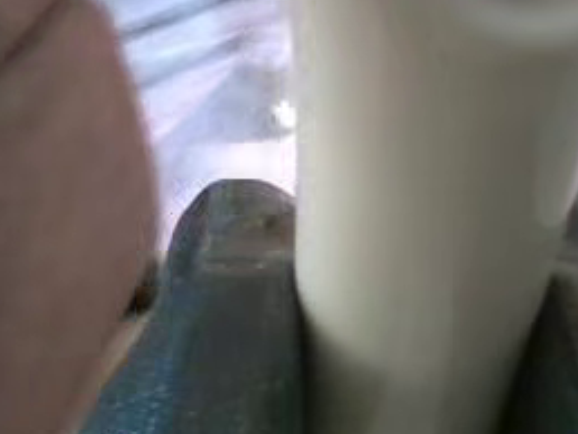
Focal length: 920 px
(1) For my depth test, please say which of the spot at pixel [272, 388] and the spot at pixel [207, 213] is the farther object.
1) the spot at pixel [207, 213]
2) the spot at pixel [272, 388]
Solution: 1) the spot at pixel [207, 213]
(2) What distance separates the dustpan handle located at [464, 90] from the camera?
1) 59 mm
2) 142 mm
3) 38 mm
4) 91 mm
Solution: 1) 59 mm
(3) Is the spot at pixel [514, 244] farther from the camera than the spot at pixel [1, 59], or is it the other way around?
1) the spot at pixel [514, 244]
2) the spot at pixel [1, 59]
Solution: 2) the spot at pixel [1, 59]
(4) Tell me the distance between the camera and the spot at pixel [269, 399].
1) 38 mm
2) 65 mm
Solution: 2) 65 mm
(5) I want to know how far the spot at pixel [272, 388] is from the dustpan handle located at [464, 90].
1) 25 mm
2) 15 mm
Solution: 1) 25 mm
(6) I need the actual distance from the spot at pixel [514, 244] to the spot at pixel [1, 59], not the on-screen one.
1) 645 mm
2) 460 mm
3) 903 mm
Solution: 3) 903 mm
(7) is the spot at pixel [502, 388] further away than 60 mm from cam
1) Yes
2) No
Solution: 1) Yes
